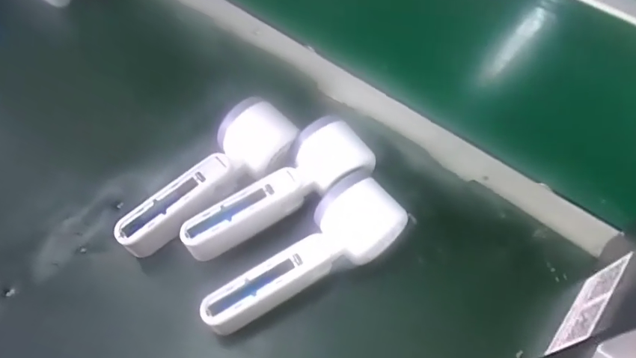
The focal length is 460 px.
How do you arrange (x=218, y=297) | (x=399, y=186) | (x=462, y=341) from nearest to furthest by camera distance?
(x=218, y=297), (x=462, y=341), (x=399, y=186)

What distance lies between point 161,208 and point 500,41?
519mm

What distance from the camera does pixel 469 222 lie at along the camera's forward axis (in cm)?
39.3

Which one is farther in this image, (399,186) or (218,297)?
(399,186)

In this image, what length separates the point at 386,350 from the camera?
356mm

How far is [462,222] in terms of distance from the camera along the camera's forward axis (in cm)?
39.3

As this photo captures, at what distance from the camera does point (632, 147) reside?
60.8cm

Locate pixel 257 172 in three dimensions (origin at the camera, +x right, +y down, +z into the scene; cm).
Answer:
(-5.0, -0.5, 37.4)

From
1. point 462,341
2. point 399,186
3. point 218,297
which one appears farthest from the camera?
point 399,186

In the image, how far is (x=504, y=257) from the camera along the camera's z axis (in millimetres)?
381

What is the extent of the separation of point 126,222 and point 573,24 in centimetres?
59.1

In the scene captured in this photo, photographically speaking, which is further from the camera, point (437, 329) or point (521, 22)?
point (521, 22)

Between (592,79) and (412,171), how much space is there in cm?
37.5

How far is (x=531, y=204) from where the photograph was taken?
414mm

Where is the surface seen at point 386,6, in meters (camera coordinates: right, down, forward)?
(0.094, -0.237, 0.630)

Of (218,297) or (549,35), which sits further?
(549,35)

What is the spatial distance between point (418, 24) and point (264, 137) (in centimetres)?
37.7

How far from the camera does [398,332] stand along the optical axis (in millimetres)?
360

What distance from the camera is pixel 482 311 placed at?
1.200 ft

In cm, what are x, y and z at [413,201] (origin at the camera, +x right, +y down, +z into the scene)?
(8.3, 1.9, 39.8)

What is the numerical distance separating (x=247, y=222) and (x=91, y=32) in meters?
0.521

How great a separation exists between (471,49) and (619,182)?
27.2cm

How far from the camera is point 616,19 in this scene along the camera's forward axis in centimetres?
57.4
